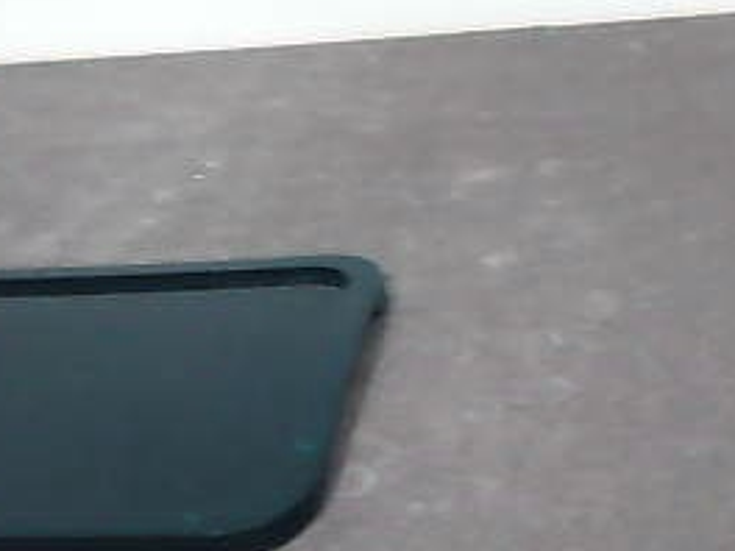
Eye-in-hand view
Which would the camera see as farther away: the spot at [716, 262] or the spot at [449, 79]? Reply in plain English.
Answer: The spot at [449, 79] is farther.
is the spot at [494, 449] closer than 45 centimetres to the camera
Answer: Yes.
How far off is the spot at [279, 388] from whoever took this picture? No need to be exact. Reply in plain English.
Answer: Depth: 39 centimetres.
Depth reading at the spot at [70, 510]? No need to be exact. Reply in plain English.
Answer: Maybe 35 centimetres.
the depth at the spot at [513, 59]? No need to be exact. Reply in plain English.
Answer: The depth is 66 centimetres.
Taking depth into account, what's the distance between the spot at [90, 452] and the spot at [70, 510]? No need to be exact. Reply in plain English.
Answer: I'd say 3 centimetres.
